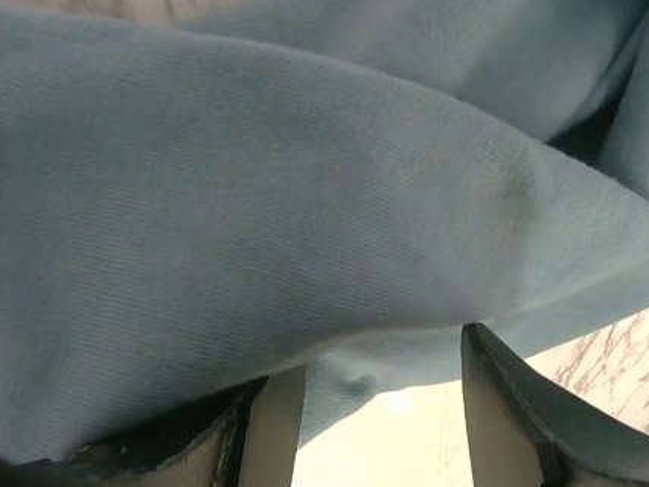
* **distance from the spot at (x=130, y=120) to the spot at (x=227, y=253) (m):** 0.026
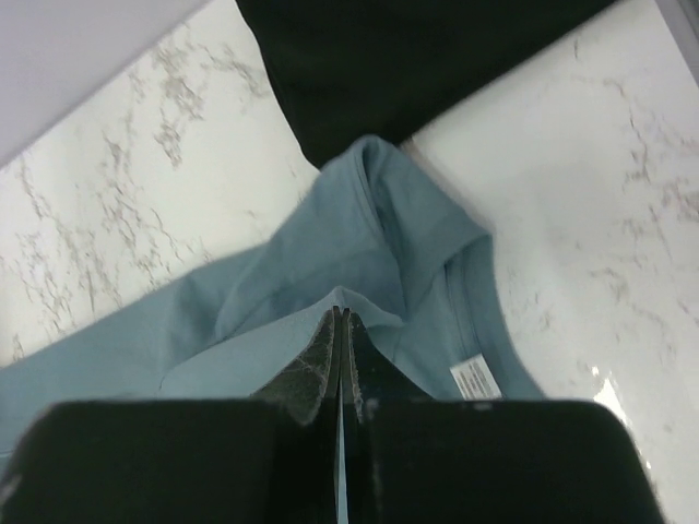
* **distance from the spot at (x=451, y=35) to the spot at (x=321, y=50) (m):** 0.091
